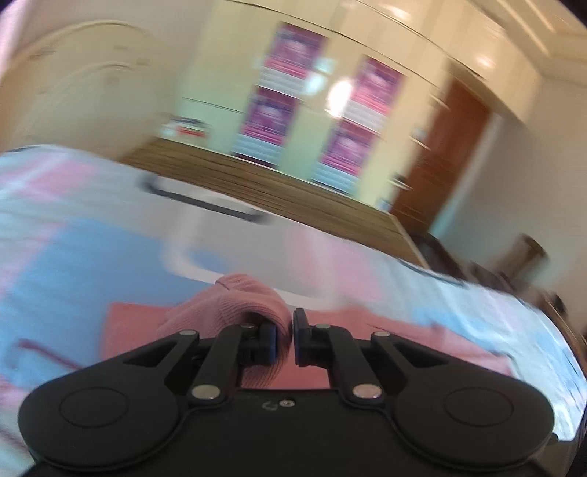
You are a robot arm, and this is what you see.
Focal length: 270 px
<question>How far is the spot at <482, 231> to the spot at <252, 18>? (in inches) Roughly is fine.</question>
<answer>126 inches</answer>
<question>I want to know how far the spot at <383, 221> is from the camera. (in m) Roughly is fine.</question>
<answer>1.87 metres</answer>
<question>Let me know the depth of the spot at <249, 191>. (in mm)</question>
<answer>1494 millimetres</answer>
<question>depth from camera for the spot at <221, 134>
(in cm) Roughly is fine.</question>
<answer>220 centimetres</answer>
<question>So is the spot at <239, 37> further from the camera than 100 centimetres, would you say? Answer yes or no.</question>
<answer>yes</answer>
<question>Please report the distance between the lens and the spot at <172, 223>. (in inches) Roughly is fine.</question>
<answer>15 inches</answer>
